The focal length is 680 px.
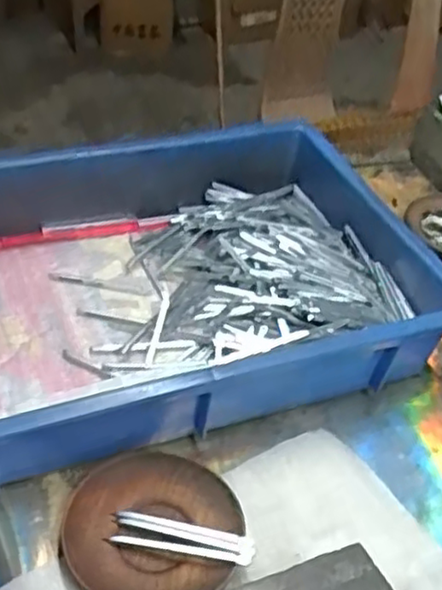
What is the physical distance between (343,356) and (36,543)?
0.805 ft

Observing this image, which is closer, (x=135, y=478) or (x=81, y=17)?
(x=135, y=478)

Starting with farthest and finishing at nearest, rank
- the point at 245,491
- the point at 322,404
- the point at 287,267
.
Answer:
the point at 287,267
the point at 322,404
the point at 245,491

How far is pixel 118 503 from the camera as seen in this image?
430 mm

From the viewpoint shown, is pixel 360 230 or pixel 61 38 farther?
pixel 61 38

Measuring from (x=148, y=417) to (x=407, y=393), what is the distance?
22.3 cm

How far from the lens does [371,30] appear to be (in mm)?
2437

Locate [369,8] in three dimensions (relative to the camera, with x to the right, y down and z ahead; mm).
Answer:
(439, -833, 2360)

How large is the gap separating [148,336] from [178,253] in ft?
0.358

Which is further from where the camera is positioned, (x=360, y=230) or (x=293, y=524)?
(x=360, y=230)

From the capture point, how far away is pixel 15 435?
39.3 centimetres

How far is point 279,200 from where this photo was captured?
0.684m

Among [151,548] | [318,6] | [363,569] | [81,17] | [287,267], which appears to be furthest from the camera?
[81,17]

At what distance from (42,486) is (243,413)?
155 millimetres

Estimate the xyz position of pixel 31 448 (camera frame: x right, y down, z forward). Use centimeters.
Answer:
(-12.1, 9.7, 41.5)

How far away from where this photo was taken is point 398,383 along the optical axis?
1.805ft

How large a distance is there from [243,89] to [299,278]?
145.8cm

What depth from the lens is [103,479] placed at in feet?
1.436

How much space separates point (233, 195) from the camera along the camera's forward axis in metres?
0.680

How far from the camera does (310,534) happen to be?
43.8 cm

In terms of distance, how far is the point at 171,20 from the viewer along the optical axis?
2.081 m

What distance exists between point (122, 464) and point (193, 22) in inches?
73.13

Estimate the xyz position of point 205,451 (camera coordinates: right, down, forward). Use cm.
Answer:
(-1.1, 11.4, 48.3)
